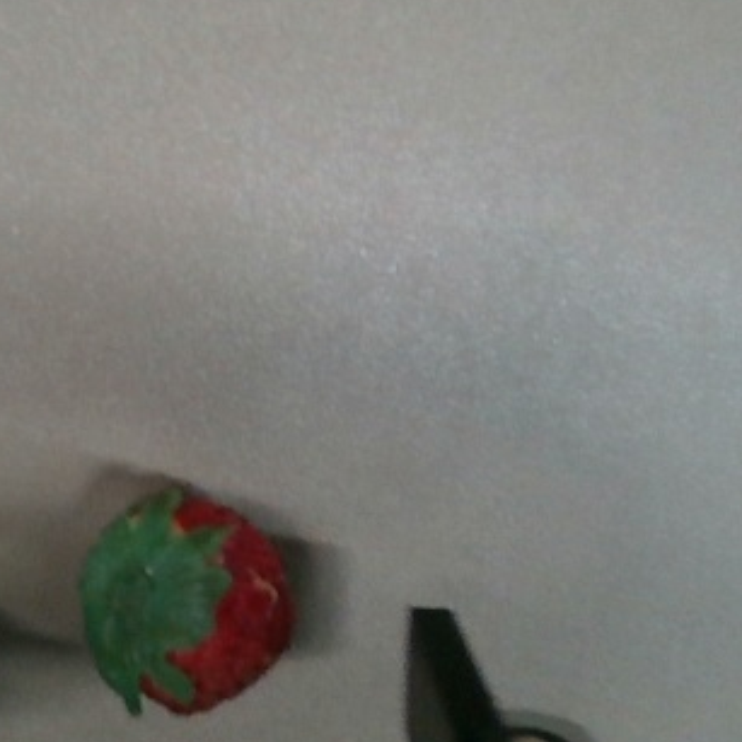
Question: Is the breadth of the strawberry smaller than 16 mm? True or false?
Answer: false

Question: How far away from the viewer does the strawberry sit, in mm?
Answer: 140

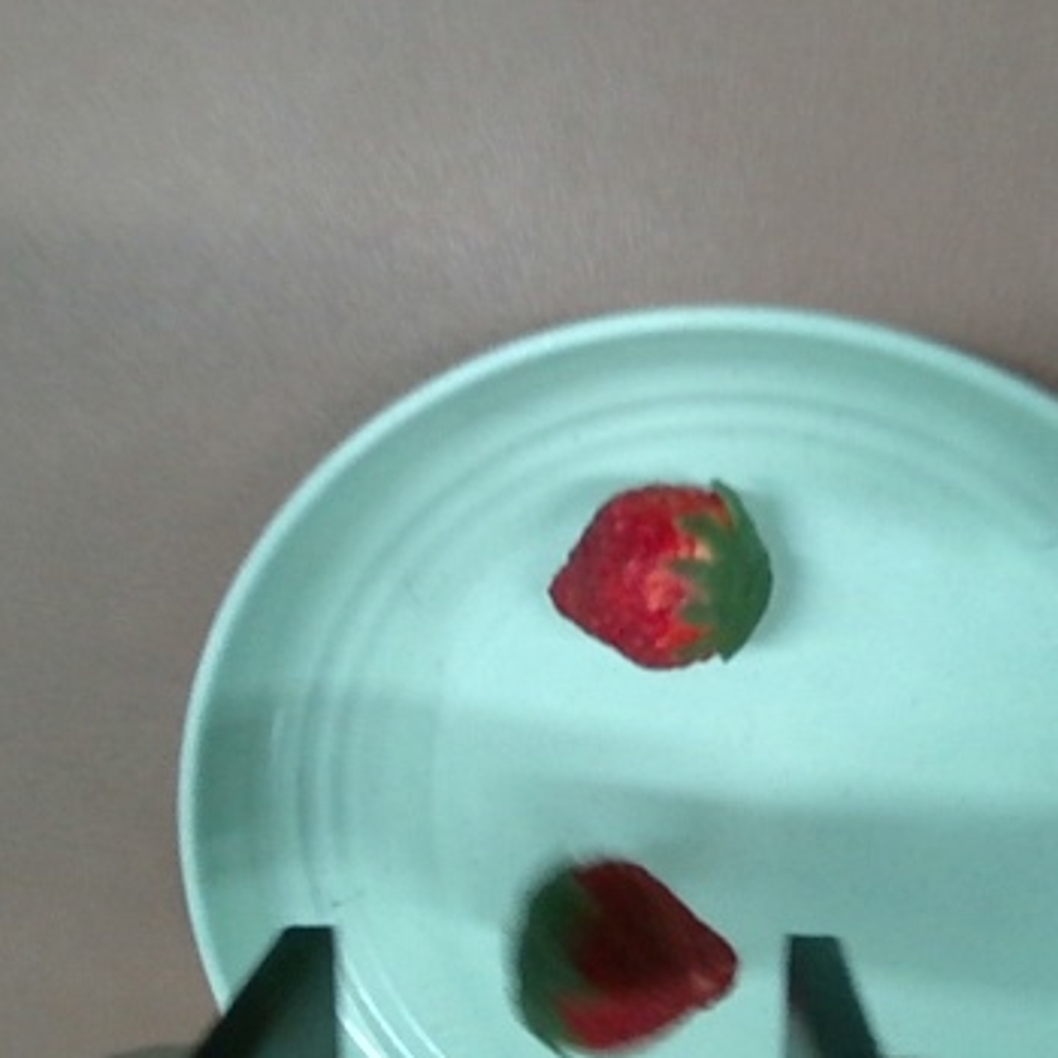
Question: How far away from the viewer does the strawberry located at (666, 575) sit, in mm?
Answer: 187

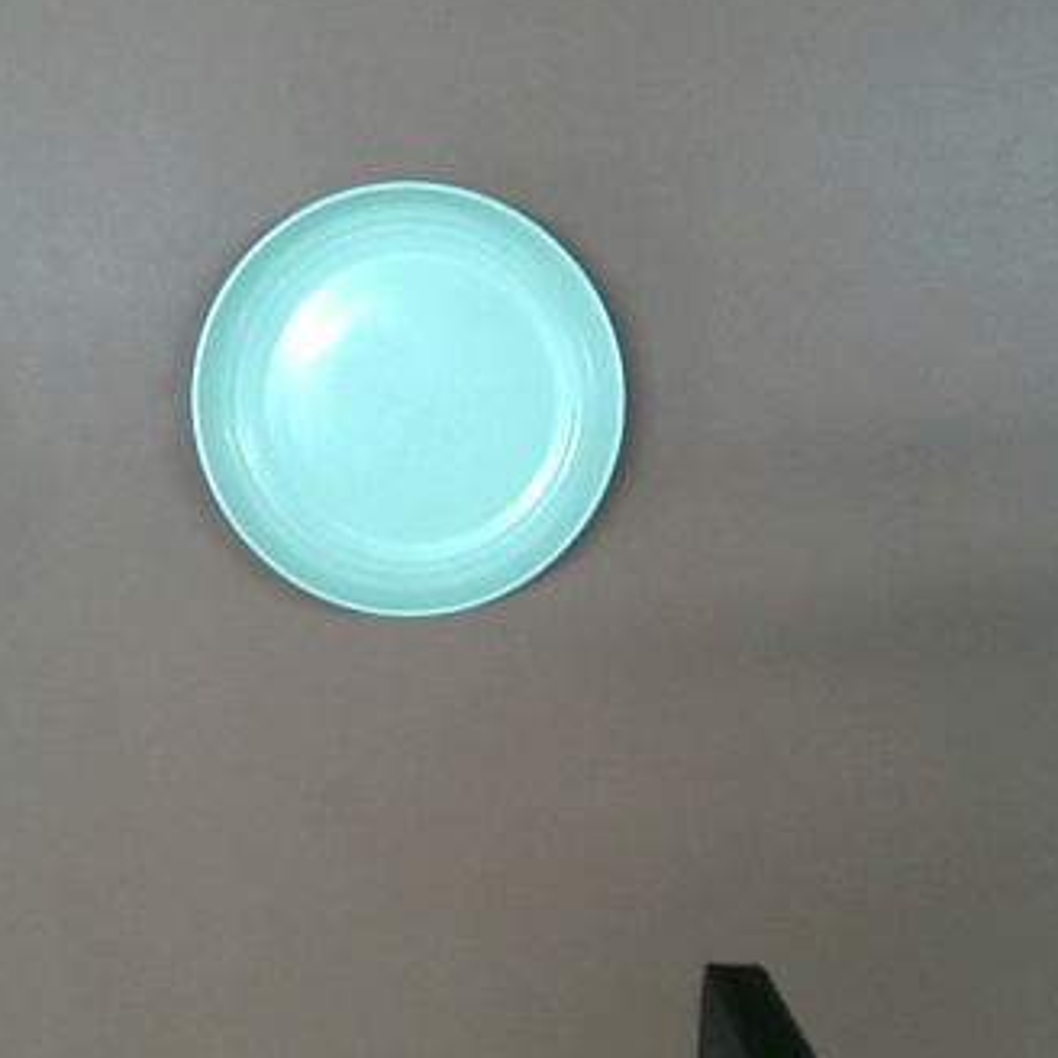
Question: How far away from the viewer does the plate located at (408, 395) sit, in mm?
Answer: 594

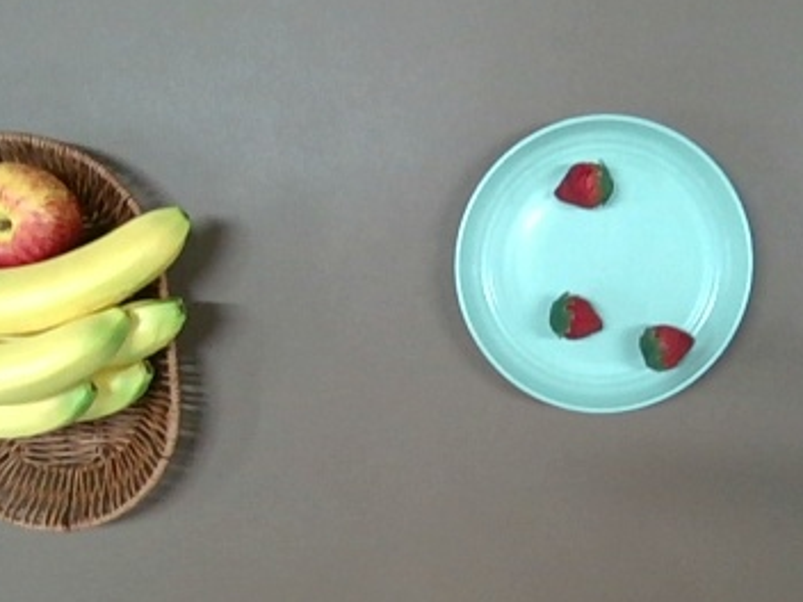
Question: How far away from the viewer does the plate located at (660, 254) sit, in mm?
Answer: 609

